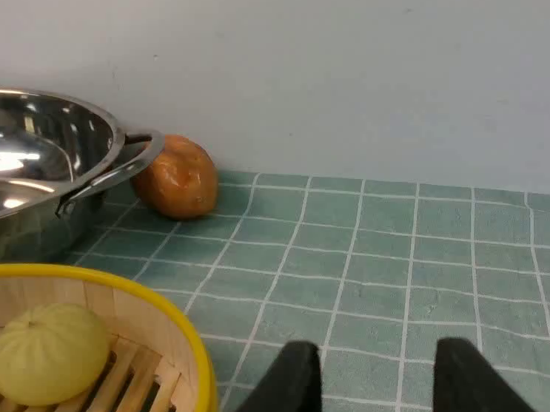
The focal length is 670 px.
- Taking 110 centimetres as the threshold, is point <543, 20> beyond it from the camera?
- No.
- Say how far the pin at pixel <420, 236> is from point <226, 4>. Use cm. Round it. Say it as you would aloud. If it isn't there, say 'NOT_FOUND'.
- NOT_FOUND
